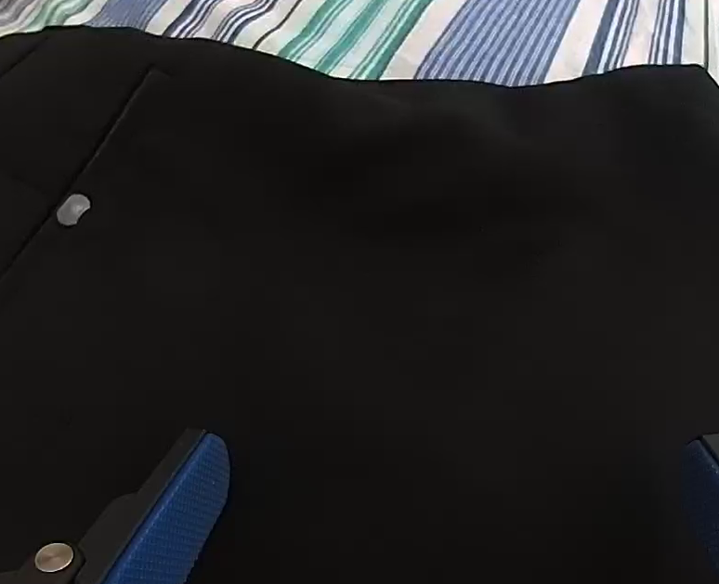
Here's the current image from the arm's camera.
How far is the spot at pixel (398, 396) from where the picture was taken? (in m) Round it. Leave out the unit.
0.14
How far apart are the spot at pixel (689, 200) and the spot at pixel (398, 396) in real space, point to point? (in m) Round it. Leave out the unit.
0.12
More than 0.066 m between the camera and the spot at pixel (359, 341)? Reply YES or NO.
YES
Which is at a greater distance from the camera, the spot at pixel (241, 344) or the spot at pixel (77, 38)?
spot at pixel (77, 38)
